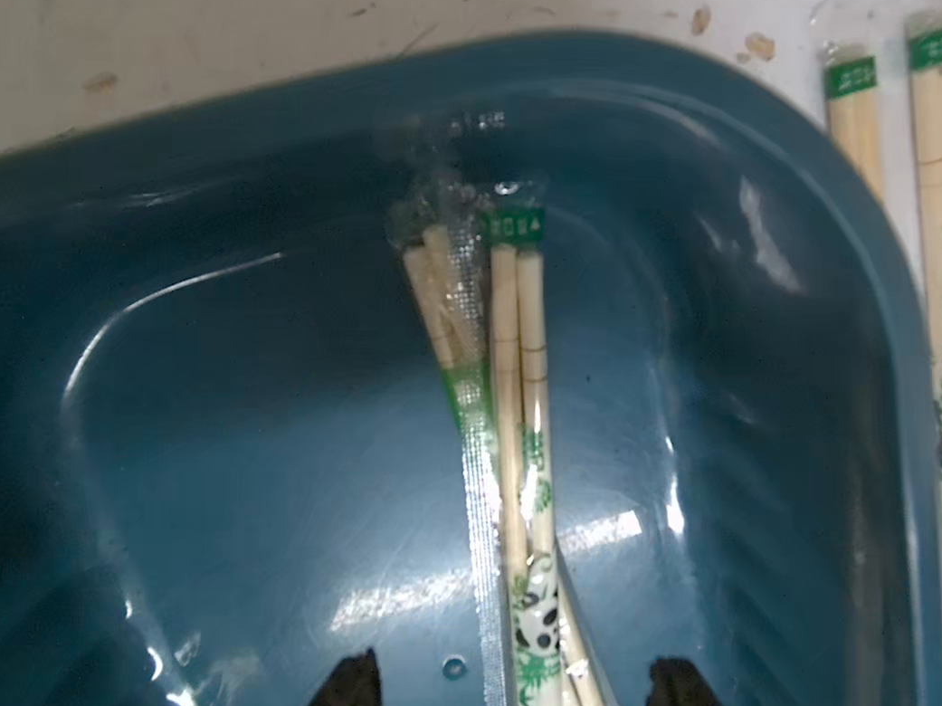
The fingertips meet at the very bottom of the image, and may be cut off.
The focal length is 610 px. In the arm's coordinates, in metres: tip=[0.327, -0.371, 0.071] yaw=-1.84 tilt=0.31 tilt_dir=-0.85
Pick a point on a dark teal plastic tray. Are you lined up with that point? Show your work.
Dark teal plastic tray: at (58, 448)
Going straight down, the gripper lands at: (482, 526)
Gap right in the picture ~ -0.086 m
Gap up in the picture ~ 0.024 m
Picture right, in the arm's axes = (cos(yaw), sin(yaw)) = (cos(-1.84), sin(-1.84)) = (-0.266, -0.964)
Picture up, in the arm's axes = (-sin(yaw), cos(yaw)) = (0.964, -0.266)
Move = gap right * picture right + gap up * picture up = -0.086 * (-0.266, -0.964) + 0.024 * (0.964, -0.266) = (0.046, 0.077) m
Target = tip + move = (0.327, -0.371) + (0.046, 0.077) = (0.373, -0.294) m
Distance to move = sqrt(0.046**2 + 0.077**2) = 0.090 m
Lined up (within 0.02 m)? 0.090 >= 0.02, so no
